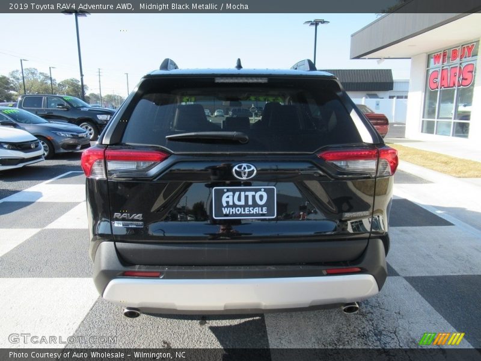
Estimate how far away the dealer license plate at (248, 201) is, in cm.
194.2
